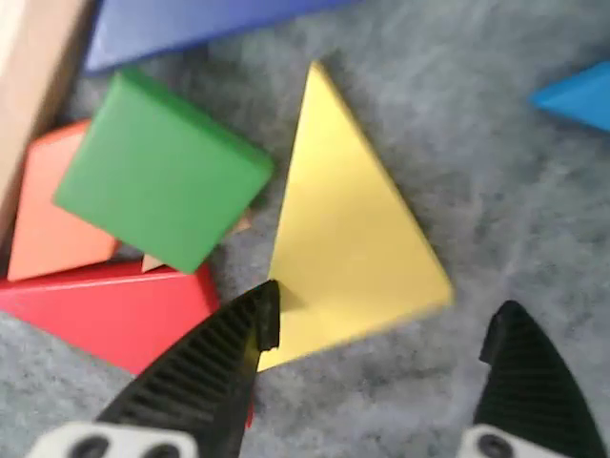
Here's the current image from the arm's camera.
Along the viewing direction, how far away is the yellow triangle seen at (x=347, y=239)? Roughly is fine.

117 millimetres

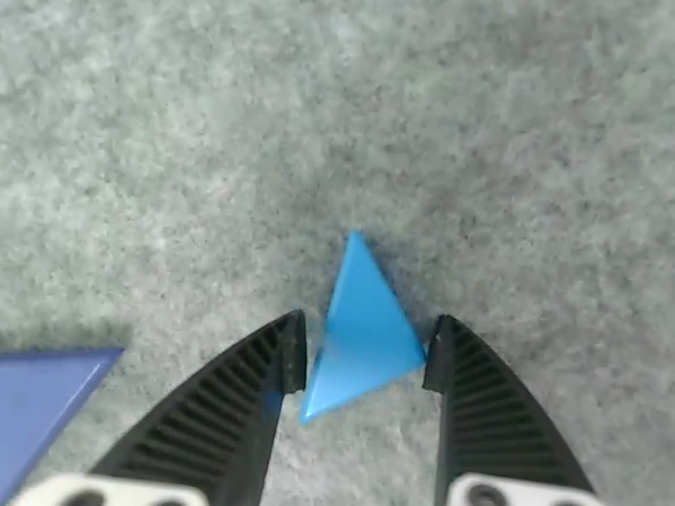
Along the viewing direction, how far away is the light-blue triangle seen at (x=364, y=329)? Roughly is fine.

116 millimetres

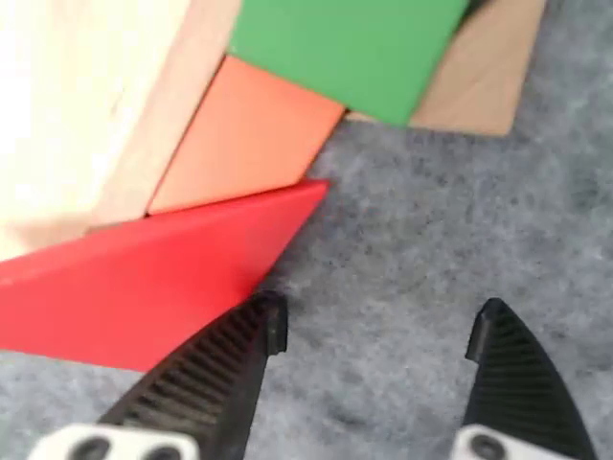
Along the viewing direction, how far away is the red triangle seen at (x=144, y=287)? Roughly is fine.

102 millimetres

